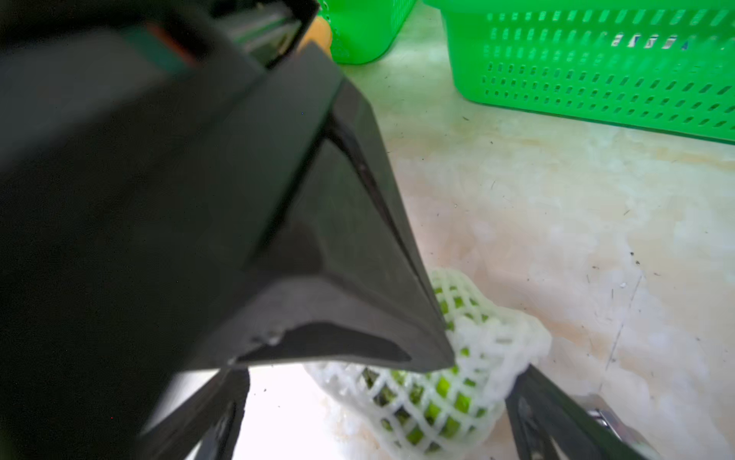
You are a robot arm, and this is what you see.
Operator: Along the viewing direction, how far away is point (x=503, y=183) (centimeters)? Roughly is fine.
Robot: 20 cm
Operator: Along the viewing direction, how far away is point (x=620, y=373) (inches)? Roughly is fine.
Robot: 5 in
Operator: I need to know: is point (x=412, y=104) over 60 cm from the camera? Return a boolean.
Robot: False
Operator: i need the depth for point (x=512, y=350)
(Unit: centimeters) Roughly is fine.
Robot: 9 cm
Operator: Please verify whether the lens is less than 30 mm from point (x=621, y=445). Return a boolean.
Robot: False
